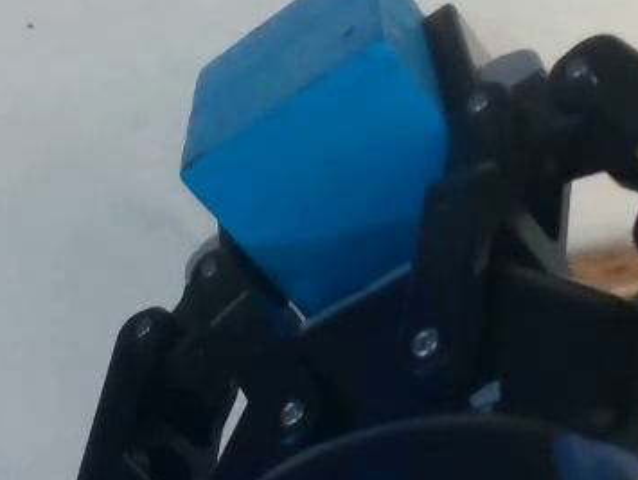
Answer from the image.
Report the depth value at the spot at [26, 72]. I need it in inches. 21.5 in.
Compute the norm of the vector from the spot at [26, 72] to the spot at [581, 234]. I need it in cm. 29.3 cm.
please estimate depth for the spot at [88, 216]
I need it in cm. 59.1 cm.
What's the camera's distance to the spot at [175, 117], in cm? 55.2 cm.
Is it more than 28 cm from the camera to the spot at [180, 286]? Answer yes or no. Yes.
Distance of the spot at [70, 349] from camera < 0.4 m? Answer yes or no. No.
